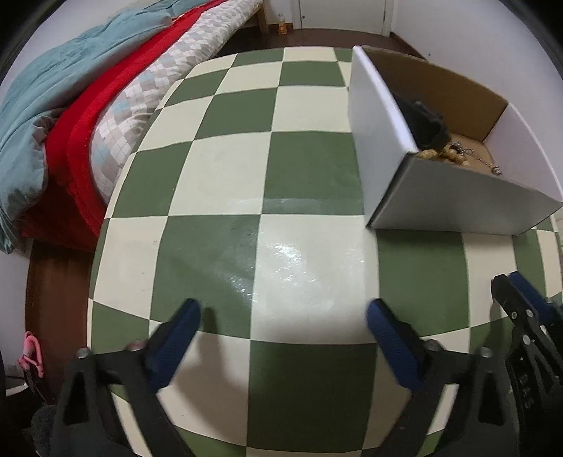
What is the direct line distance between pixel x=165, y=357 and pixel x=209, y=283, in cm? They're about 6.8 centimetres apart.
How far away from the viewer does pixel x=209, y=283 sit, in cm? It's about 13.1 centimetres away.
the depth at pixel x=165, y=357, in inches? I'd say 2.6 inches.
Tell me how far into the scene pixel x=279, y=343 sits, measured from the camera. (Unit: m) The depth is 0.115 metres.
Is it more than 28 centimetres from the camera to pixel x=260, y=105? No.
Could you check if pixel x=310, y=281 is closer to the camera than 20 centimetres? Yes.
